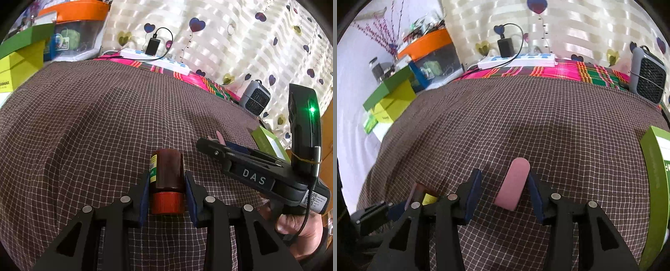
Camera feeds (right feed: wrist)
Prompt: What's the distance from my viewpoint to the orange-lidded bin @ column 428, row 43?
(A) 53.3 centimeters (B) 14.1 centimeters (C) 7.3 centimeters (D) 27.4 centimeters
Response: D

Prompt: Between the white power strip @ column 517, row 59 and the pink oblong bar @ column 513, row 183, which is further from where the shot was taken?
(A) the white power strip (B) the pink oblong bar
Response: A

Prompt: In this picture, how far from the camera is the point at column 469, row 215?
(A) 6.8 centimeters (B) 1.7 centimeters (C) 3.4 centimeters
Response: A

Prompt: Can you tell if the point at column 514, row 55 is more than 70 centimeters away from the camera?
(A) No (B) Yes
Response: A

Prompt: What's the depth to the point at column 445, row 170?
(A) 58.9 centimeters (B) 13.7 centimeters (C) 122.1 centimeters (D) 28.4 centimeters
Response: B

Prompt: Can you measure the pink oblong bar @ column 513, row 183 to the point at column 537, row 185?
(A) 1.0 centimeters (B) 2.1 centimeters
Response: B

